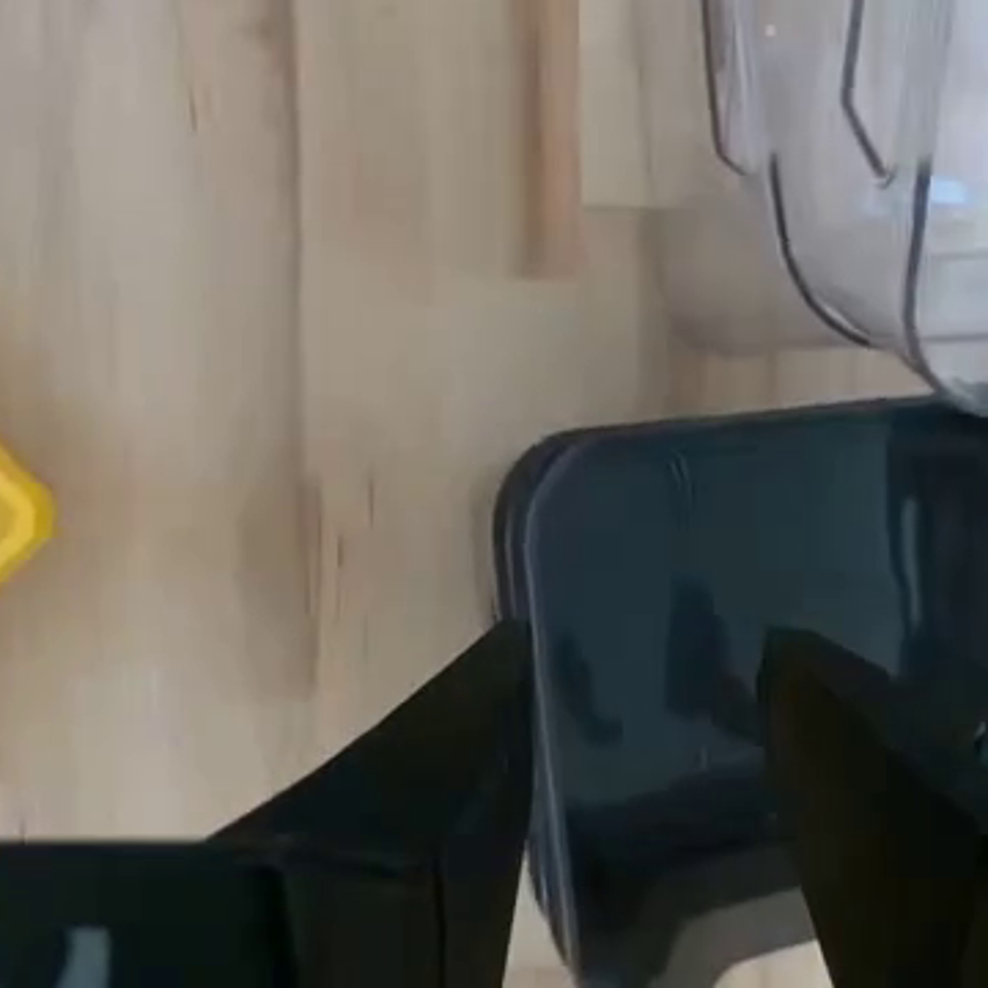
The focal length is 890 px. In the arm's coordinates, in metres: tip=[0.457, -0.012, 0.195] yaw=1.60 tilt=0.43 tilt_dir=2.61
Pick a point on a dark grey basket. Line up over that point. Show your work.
Dark grey basket: at (882, 632)
Where the gripper would land: (466, 552)
Error right in the image ≈ 0.148 m
Error up in the image ≈ -0.029 m
Image right, in the arm's axes = (cos(yaw), sin(yaw)) = (cos(1.60), sin(1.60)) = (-0.029, 1.000)
Image up, in the arm's axes = (-sin(yaw), cos(yaw)) = (-1.000, -0.029)
Move = error right × image right + error up × image up = 0.148 × (-0.029, 1.000) + (-0.029) × (-1.000, -0.029) = (0.025, 0.149) m
Target = tip + move = (0.457, -0.012) + (0.025, 0.149) = (0.482, 0.137) m
Distance to move = √(0.025² + 0.149²) = 0.151 m
Lined up already (within 0.02 m)? 0.151 ≥ 0.02, so no
